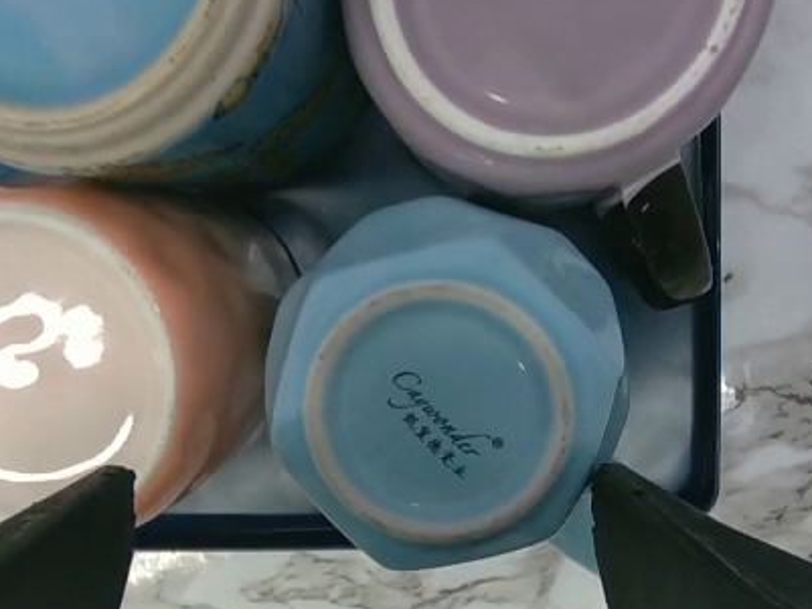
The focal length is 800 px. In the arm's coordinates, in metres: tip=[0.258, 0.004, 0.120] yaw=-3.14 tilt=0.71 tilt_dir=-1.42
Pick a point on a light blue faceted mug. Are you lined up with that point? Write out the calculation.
Light blue faceted mug: pixel (444, 387)
Spot straight below the gripper: (359, 485)
Offset right in the picture: about 0.016 m
Offset up in the picture: about 0.019 m
Picture right, in the arm's axes = (cos(yaw), sin(yaw)) = (cos(-3.14), sin(-3.14)) = (-1.000, -0.002)
Picture up, in the arm's axes = (-sin(yaw), cos(yaw)) = (0.002, -1.000)
Move = offset right * picture right + offset up * picture up = 0.016 * (-1.000, -0.002) + 0.019 * (0.002, -1.000) = (-0.016, -0.019) m
Goal = tip + move = (0.258, 0.004) + (-0.016, -0.019) = (0.242, -0.015) m
Distance to move = sqrt((-0.016)^2 + (-0.019)^2) = 0.025 m
Lined up (within 0.02 m)? 0.025 >= 0.02, so no
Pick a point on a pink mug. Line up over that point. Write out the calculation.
Pink mug: pixel (23, 357)
Spot straight below the gripper: (359, 485)
Offset right in the picture: about -0.075 m
Offset up in the picture: about 0.021 m
Picture right, in the arm's axes = (cos(yaw), sin(yaw)) = (cos(-3.14), sin(-3.14)) = (-1.000, -0.002)
Picture up, in the arm's axes = (-sin(yaw), cos(yaw)) = (0.002, -1.000)
Move = offset right * picture right + offset up * picture up = -0.075 * (-1.000, -0.002) + 0.021 * (0.002, -1.000) = (0.075, -0.021) m
Goal = tip + move = (0.258, 0.004) + (0.075, -0.021) = (0.333, -0.017) m
Distance to move = sqrt(0.075^2 + (-0.021)^2) = 0.078 m
Lined up to begin with (within 0.02 m)? 0.078 >= 0.02, so no
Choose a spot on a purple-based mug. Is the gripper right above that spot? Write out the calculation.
Purple-based mug: pixel (559, 13)
Spot straight below the gripper: (359, 485)
Offset right in the picture: about 0.036 m
Offset up in the picture: about 0.087 m
Picture right, in the arm's axes = (cos(yaw), sin(yaw)) = (cos(-3.14), sin(-3.14)) = (-1.000, -0.002)
Picture up, in the arm's axes = (-sin(yaw), cos(yaw)) = (0.002, -1.000)
Move = offset right * picture right + offset up * picture up = 0.036 * (-1.000, -0.002) + 0.087 * (0.002, -1.000) = (-0.036, -0.087) m
Goal = tip + move = (0.258, 0.004) + (-0.036, -0.087) = (0.222, -0.083) m
Distance to move = sqrt((-0.036)^2 + (-0.087)^2) = 0.094 m
Lined up (within 0.02 m)? 0.094 >= 0.02, so no
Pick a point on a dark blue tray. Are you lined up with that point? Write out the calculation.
Dark blue tray: pixel (225, 529)
Spot straight below the gripper: (359, 485)
Offset right in the picture: about -0.065 m
Offset up in the picture: about -0.050 m
Picture right, in the arm's axes = (cos(yaw), sin(yaw)) = (cos(-3.14), sin(-3.14)) = (-1.000, -0.002)
Picture up, in the arm's axes = (-sin(yaw), cos(yaw)) = (0.002, -1.000)
Move = offset right * picture right + offset up * picture up = -0.065 * (-1.000, -0.002) + (-0.050) * (0.002, -1.000) = (0.065, 0.050) m
Goal = tip + move = (0.258, 0.004) + (0.065, 0.050) = (0.323, 0.054) m
Distance to move = sqrt(0.065^2 + 0.050^2) = 0.082 m
Lined up (within 0.02 m)? 0.082 >= 0.02, so no
